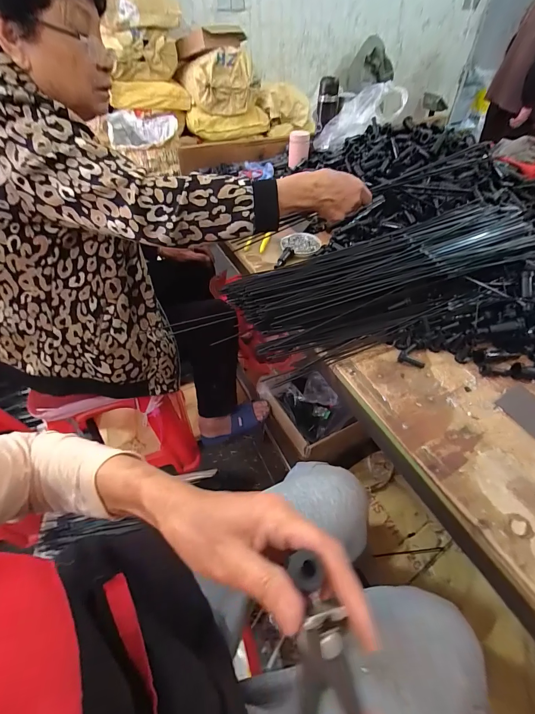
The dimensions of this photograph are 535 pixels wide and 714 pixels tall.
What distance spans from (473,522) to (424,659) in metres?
0.136

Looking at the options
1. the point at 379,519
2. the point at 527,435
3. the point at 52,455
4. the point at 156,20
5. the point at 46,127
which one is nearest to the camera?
the point at 52,455

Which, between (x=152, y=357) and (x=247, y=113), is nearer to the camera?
(x=152, y=357)

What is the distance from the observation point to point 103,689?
0.306 metres

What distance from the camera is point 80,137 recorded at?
0.483m

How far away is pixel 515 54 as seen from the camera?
5.849ft

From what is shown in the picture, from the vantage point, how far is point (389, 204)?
76.1cm

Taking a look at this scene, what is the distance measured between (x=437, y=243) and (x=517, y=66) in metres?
2.162

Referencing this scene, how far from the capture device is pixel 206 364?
92.4 cm

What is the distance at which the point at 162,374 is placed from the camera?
0.790 m

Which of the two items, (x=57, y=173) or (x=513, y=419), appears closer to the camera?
(x=513, y=419)

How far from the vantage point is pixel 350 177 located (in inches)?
20.93

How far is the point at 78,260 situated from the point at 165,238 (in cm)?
22.2

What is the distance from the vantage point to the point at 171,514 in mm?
234

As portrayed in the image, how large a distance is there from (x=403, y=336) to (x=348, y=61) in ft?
8.211

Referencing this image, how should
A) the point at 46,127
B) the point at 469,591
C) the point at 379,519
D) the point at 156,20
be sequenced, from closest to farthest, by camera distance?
the point at 46,127 < the point at 469,591 < the point at 379,519 < the point at 156,20

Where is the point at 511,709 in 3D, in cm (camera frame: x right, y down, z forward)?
(37.7, 54.6, 50.2)

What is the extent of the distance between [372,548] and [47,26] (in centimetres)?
131.1

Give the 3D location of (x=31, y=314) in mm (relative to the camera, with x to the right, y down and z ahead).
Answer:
(-449, -81, 618)

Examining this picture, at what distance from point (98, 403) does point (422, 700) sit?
2.646 feet

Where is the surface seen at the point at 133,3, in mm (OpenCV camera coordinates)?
(-621, -1641, 1508)

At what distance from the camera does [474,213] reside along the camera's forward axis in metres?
0.630

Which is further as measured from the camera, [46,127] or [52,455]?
[46,127]
